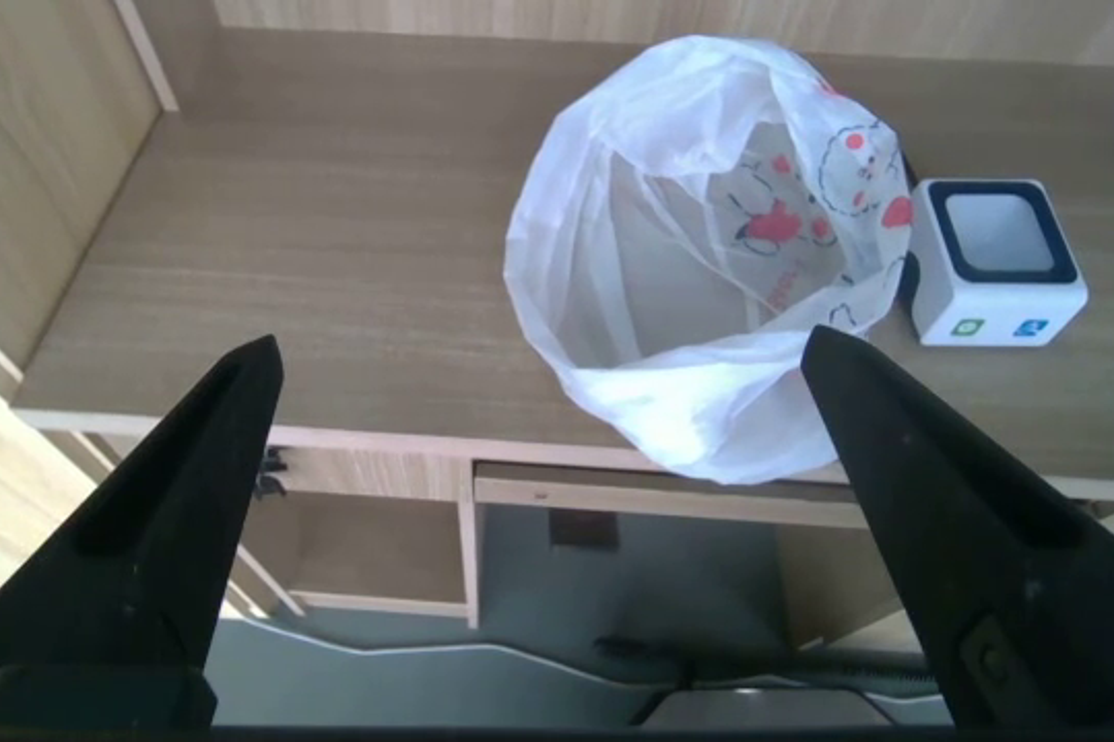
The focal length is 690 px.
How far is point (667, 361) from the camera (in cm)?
38.0
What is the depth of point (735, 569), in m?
1.084
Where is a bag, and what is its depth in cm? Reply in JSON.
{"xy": [712, 213], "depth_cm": 55.1}
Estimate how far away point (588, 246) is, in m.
0.520
